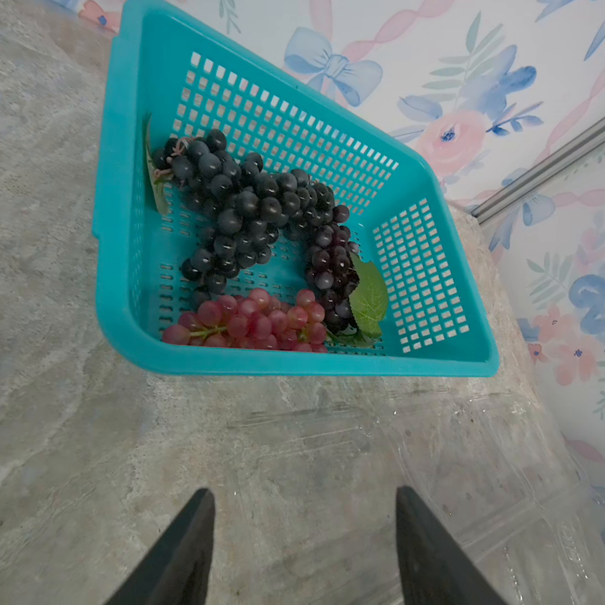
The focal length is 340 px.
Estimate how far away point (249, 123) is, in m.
0.322
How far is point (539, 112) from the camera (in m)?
0.575
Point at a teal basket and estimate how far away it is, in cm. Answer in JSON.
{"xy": [188, 80], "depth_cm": 28.2}
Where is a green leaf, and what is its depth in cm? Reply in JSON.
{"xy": [369, 297], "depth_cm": 31.9}
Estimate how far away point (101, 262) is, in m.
0.155
